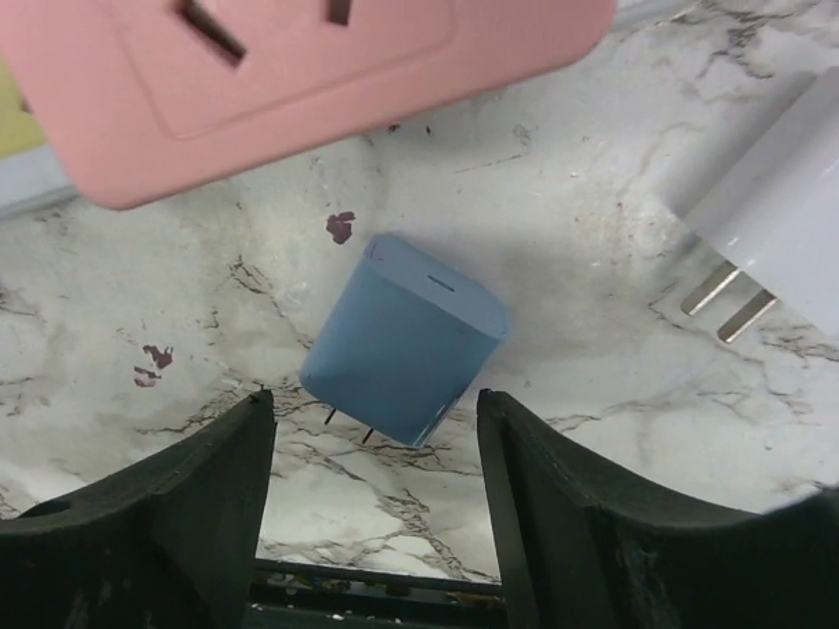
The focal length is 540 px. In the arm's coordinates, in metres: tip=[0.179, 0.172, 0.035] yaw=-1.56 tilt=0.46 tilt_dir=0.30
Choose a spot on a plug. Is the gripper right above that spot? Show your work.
Plug: at (766, 217)
Where the gripper would land: (379, 406)
Gap right in the picture ≈ 0.085 m
Gap up in the picture ≈ 0.054 m
Picture right, in the arm's axes = (cos(yaw), sin(yaw)) = (cos(-1.56), sin(-1.56)) = (0.011, -1.000)
Picture up, in the arm's axes = (-sin(yaw), cos(yaw)) = (1.000, 0.011)
Move = gap right × picture right + gap up × picture up = 0.085 × (0.011, -1.000) + 0.054 × (1.000, 0.011) = (0.055, -0.084) m
New position = tip + move = (0.179, 0.172) + (0.055, -0.084) = (0.234, 0.088) m
Distance to move = √(0.055² + (-0.084)²) = 0.100 m
Lined up (within 0.02 m)? 0.100 ≥ 0.02, so no
